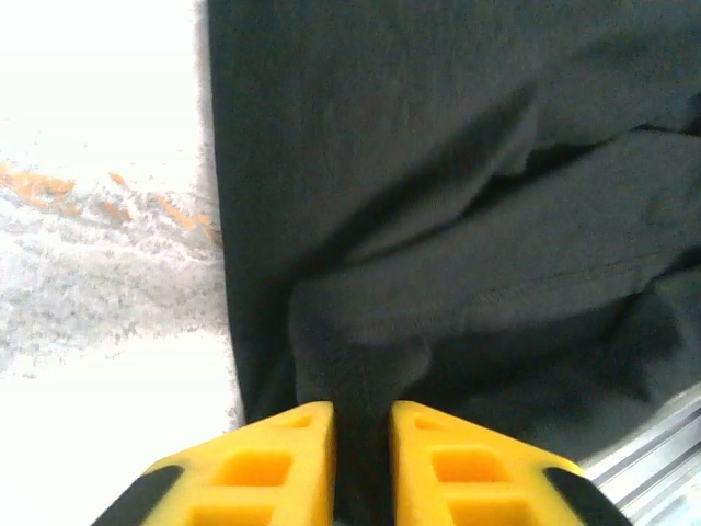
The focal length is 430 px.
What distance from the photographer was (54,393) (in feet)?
0.40

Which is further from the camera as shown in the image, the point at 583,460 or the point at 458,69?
the point at 583,460

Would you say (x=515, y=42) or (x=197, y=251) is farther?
(x=515, y=42)

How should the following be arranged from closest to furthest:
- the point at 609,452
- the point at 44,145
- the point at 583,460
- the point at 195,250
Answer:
the point at 44,145 < the point at 195,250 < the point at 583,460 < the point at 609,452

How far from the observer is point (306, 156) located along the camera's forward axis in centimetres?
14.6

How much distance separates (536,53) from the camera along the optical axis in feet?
0.59

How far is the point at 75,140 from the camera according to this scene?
0.382 feet

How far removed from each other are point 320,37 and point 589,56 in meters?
0.13

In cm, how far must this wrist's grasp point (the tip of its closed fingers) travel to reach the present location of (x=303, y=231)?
7.6

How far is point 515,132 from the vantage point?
18.2 cm

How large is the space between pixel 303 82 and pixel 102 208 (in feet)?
0.24

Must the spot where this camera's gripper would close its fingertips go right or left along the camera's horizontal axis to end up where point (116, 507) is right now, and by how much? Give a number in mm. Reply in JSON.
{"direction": "left", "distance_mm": 32}

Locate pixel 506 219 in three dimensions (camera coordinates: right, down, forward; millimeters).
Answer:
(69, -20, 196)

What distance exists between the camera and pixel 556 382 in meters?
0.23

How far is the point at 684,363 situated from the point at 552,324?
9.6 centimetres

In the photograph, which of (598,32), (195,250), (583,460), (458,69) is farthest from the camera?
(583,460)

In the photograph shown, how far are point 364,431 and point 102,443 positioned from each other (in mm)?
93

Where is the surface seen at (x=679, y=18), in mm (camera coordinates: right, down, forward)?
(159, -120, 209)

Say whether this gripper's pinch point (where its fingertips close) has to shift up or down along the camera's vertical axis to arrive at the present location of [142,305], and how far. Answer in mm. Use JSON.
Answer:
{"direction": "up", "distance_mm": 22}

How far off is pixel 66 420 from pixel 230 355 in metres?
0.05

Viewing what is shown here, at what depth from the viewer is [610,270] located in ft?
0.80

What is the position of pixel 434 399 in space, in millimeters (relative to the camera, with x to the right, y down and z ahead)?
(36, 62, 195)

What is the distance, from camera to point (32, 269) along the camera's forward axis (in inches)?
4.55

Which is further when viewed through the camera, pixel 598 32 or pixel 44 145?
pixel 598 32

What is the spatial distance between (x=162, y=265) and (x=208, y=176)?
0.101 feet

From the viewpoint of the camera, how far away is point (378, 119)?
0.16 metres

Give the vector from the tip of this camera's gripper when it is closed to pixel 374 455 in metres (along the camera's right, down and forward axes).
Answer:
(0.002, 0.002, -0.009)
